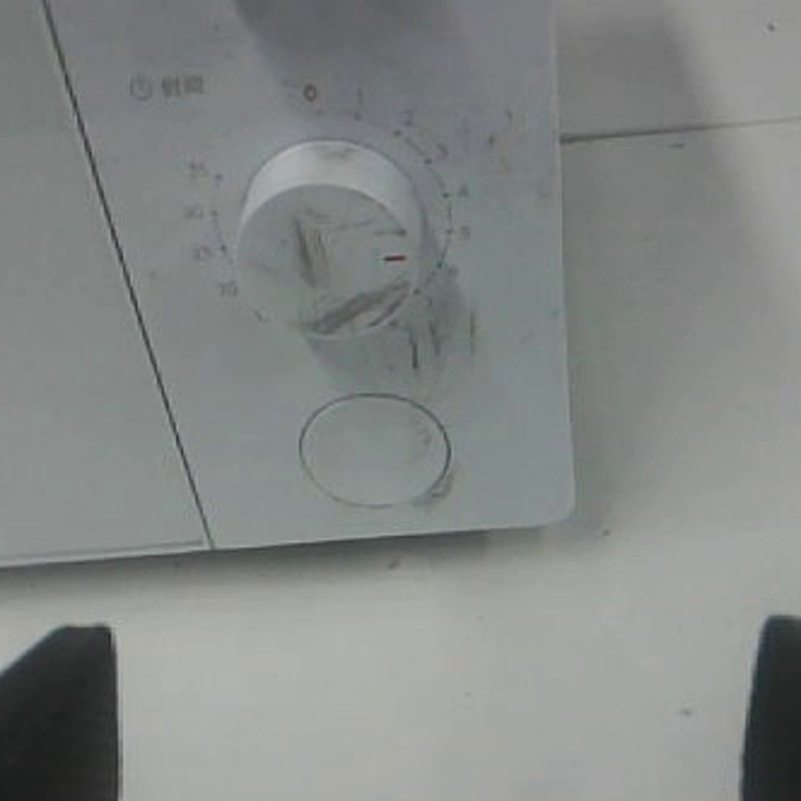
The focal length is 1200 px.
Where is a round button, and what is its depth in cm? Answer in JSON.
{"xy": [375, 452], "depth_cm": 29.3}
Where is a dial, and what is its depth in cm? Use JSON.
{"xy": [331, 254], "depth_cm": 24.0}
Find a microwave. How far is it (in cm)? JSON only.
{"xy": [112, 199], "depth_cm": 25.3}
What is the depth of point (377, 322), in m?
0.251
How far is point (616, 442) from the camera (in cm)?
35.9
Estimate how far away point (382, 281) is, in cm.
24.4
